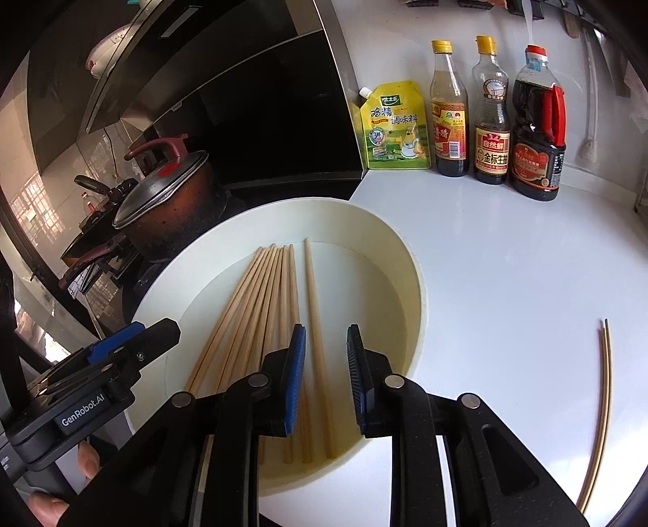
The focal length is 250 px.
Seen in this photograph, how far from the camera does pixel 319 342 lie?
20.6cm

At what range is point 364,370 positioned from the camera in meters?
0.086

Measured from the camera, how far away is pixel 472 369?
176mm

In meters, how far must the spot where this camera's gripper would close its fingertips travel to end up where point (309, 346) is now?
0.084

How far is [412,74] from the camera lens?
318 mm

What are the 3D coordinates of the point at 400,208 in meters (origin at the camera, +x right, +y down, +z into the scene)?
(0.112, -0.102, 0.352)

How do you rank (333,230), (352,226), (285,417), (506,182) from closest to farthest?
(285,417) → (352,226) → (333,230) → (506,182)

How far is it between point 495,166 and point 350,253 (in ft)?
0.986

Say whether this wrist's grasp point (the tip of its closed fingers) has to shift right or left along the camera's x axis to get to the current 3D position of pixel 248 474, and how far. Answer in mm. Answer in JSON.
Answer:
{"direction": "left", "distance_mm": 20}

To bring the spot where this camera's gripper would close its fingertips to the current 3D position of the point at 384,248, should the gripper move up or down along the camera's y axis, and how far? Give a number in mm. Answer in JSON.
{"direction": "up", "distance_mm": 62}

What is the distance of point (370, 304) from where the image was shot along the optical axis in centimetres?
22.2

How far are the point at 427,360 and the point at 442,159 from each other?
1.129ft

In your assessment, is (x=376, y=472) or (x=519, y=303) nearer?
(x=376, y=472)

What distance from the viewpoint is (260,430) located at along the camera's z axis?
6.6 cm

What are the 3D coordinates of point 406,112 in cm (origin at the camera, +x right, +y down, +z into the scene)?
(14.8, -30.2, 36.8)

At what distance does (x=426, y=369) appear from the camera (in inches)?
7.51

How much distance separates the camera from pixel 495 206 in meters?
0.302

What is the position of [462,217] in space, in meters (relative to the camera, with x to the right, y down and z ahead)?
(0.191, -0.083, 0.304)

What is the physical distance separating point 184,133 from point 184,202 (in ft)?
1.410

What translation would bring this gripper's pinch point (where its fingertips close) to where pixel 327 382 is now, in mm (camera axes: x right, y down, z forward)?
(1, 46, 54)

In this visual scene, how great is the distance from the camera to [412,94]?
344 mm

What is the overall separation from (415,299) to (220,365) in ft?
0.610

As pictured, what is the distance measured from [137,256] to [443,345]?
72.9 cm

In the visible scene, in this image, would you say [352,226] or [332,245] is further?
[332,245]

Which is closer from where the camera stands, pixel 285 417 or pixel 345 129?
pixel 285 417

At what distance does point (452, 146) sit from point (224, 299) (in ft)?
1.353

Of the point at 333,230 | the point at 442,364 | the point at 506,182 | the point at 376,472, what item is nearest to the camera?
the point at 376,472
